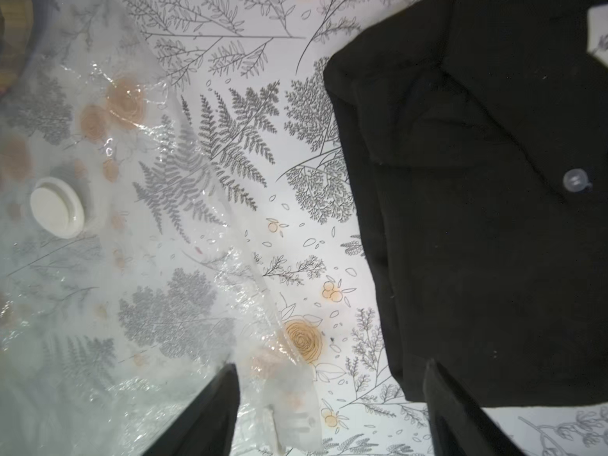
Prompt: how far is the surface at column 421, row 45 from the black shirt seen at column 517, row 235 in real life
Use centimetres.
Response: 11.8 centimetres

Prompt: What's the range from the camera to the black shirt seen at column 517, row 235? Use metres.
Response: 0.148 metres

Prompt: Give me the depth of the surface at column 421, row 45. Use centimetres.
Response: 14.0 centimetres

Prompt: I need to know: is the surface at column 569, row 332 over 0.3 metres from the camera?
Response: no

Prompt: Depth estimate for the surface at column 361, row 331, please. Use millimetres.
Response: 207 millimetres

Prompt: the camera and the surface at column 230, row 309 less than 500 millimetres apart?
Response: yes

